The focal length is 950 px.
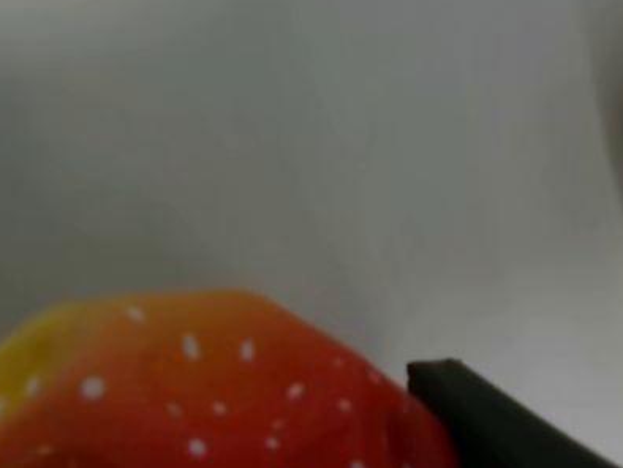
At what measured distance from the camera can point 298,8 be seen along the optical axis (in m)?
0.137

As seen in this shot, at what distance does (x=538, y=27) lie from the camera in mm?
141

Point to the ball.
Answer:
(169, 448)

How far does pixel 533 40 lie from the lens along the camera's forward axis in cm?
14.1

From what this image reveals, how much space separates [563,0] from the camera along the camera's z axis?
141 mm
